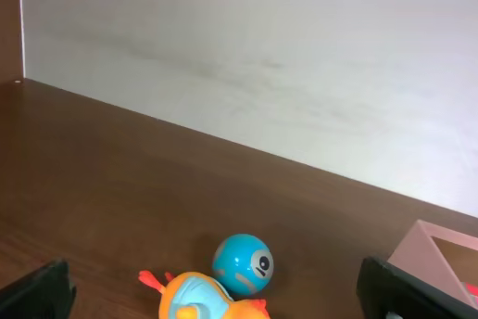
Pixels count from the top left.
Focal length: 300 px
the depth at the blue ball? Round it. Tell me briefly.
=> It's roughly 27 cm from the lens.
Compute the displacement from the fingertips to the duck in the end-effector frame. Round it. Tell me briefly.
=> You'd move 1 cm left, 12 cm down and 9 cm forward.
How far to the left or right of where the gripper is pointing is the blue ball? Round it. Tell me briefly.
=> It comes to 2 cm right.
